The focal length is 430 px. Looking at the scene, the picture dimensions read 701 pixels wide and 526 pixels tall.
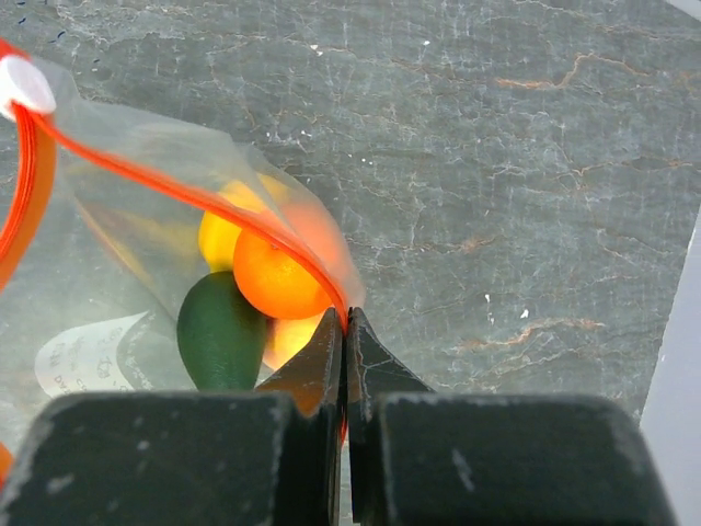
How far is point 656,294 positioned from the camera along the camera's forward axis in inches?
18.96

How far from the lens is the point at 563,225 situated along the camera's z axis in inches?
17.76

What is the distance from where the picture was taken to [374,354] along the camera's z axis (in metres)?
0.100

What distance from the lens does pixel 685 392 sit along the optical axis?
0.478 metres

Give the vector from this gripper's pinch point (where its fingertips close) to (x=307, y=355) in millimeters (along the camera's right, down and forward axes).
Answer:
(-8, 4, -50)

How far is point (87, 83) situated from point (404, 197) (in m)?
0.288

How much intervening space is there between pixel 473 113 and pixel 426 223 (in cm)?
12.1

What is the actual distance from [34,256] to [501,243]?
0.419 meters

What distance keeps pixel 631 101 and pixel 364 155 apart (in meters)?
0.314

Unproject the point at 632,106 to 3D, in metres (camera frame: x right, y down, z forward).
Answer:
(0.311, -0.174, 0.466)

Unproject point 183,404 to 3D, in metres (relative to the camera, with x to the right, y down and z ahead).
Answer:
(-0.013, 0.011, 0.034)

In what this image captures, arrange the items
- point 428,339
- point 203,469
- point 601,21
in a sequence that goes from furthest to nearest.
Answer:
point 601,21 > point 428,339 > point 203,469

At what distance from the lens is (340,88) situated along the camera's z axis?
393 millimetres

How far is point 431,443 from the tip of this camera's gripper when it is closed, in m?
0.118

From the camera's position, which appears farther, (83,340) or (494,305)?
(494,305)

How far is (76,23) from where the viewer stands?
1.126 ft

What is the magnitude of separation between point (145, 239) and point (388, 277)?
8.58 inches

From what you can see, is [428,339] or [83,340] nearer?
[83,340]

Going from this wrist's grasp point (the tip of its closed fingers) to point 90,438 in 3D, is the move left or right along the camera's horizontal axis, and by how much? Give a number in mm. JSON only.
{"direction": "left", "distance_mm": 18}

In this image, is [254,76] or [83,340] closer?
[83,340]

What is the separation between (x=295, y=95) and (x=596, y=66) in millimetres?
328

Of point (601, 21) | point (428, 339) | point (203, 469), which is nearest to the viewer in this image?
point (203, 469)

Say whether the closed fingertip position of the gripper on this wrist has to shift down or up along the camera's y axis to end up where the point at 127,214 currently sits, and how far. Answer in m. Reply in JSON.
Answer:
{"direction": "up", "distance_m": 0.059}

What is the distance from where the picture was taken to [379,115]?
0.403m

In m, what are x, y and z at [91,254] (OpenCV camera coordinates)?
(-0.214, -0.008, 0.351)

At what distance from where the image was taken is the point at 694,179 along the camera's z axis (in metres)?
0.489

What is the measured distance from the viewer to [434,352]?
16.62 inches
